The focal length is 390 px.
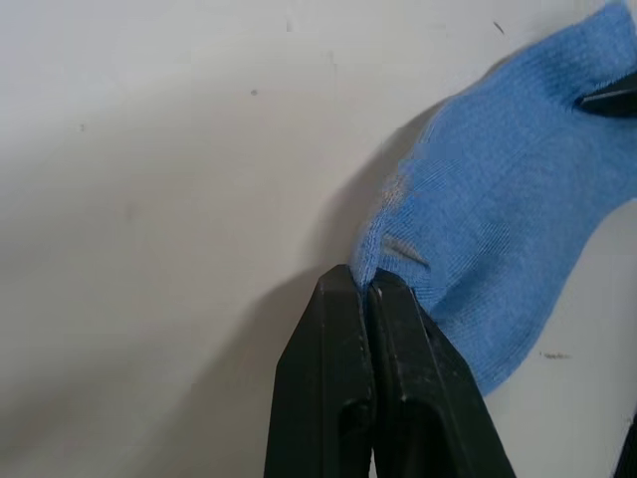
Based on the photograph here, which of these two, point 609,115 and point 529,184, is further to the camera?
point 609,115

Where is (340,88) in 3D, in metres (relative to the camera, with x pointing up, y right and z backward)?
(0.047, 0.007, -0.127)

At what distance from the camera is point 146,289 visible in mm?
86

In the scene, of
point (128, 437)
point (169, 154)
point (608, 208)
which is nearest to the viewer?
point (128, 437)

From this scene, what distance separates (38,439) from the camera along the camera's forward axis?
70mm

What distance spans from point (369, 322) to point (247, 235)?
0.040 m

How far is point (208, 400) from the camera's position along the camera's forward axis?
8.5 cm

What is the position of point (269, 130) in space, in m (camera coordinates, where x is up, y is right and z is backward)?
(0.030, -0.014, -0.111)

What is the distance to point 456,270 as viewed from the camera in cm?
11.2

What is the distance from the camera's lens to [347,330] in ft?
0.223

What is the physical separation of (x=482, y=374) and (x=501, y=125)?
85 mm

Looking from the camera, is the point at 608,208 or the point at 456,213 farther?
the point at 608,208

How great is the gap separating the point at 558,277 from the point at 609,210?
0.055 meters

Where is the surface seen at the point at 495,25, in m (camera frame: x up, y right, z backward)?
(0.096, 0.081, -0.179)

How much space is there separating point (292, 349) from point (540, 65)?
0.511 ft

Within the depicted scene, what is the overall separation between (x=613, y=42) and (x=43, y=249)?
218 mm

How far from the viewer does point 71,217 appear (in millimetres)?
84

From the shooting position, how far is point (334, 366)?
6.1 centimetres

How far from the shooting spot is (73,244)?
0.270 ft

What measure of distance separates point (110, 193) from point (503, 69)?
14.2cm

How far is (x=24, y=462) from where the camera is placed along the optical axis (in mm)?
69

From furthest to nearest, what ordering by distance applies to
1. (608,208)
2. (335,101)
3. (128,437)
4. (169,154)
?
(608,208) > (335,101) > (169,154) > (128,437)
